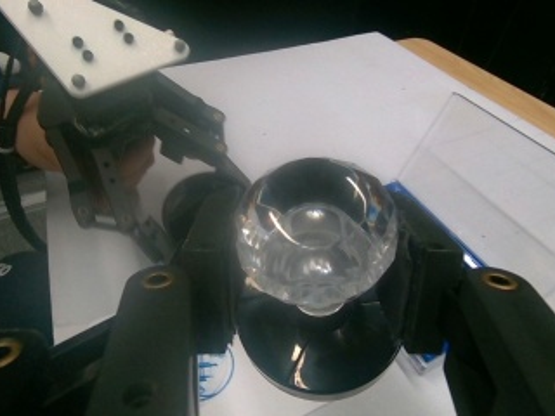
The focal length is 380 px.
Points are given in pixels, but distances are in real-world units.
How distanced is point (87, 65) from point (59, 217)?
177 millimetres

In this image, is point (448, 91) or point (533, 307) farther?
point (448, 91)

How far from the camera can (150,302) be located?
65mm

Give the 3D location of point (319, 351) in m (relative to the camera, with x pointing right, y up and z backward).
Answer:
(0.010, -0.033, -0.087)

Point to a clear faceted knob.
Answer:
(316, 234)

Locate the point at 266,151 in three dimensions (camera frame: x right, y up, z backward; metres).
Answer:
(-0.011, 0.055, -0.371)

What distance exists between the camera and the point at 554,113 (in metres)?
0.480

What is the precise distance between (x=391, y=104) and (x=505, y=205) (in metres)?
0.219

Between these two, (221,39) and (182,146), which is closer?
(182,146)

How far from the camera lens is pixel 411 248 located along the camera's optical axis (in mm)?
80

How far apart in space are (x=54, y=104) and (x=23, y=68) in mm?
67

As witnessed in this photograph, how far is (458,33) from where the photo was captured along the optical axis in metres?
1.351

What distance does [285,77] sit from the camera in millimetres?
483

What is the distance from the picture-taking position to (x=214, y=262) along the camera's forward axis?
0.247ft

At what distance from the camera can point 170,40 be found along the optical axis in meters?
0.180

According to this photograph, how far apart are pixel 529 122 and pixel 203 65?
1.364 feet

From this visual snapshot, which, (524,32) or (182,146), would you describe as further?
(524,32)

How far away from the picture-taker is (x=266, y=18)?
1.095 metres
